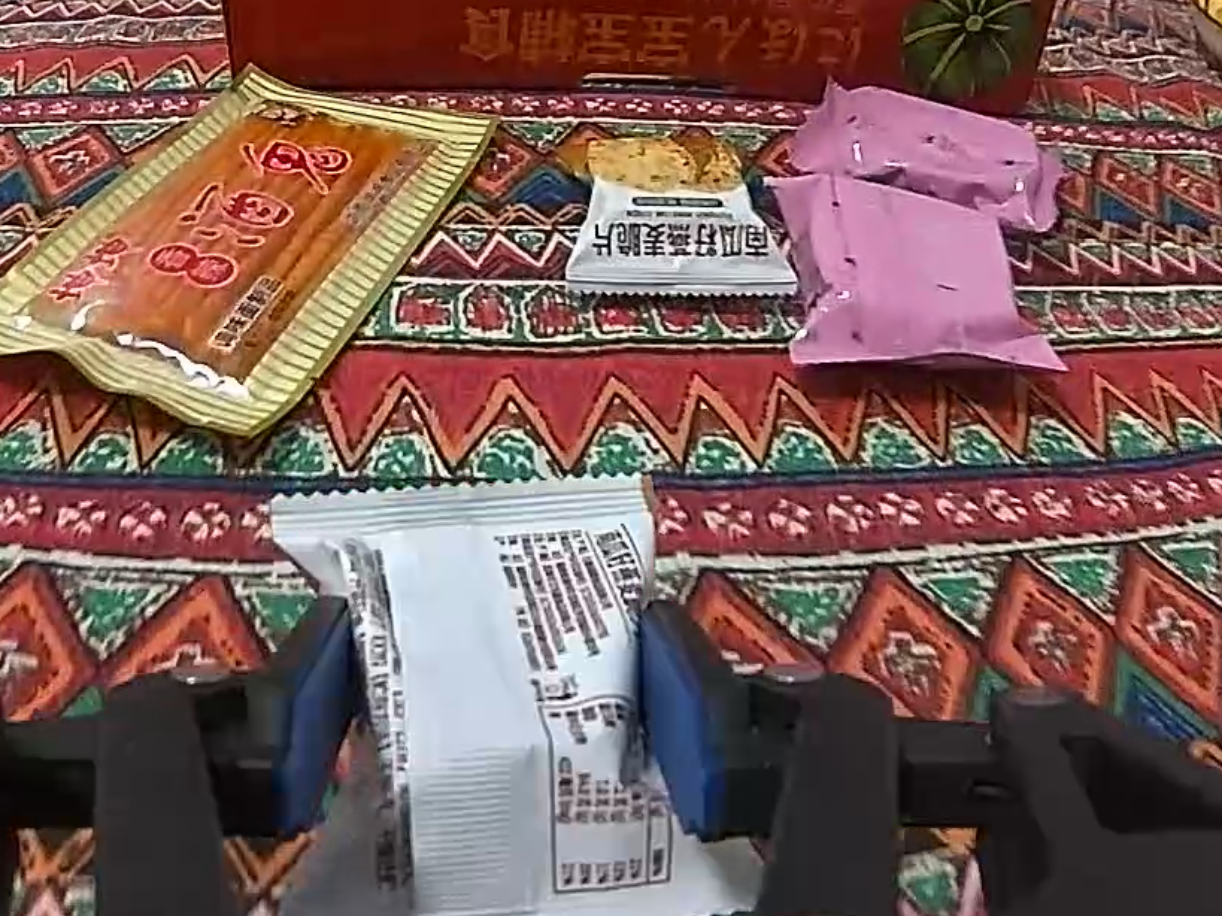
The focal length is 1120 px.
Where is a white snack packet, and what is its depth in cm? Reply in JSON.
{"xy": [646, 239], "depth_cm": 30.2}
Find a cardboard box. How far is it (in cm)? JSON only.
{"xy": [348, 3], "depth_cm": 38.5}
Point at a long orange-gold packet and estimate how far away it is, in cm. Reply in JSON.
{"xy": [215, 279], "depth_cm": 28.6}
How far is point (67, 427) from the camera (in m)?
0.255
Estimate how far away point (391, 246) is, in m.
0.318
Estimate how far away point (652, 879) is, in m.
0.127
